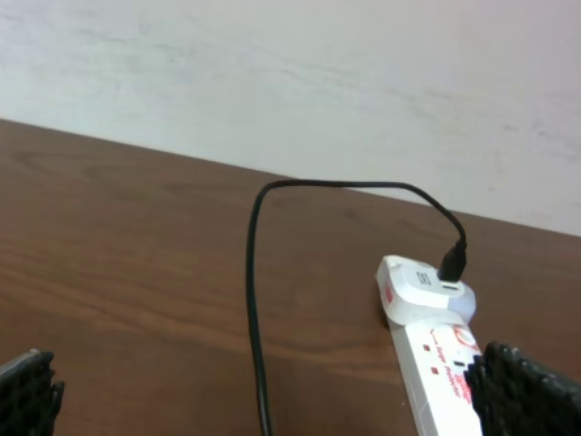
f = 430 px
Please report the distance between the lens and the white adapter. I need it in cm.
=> 33.1 centimeters
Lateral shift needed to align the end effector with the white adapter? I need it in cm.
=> 13.5 centimeters right
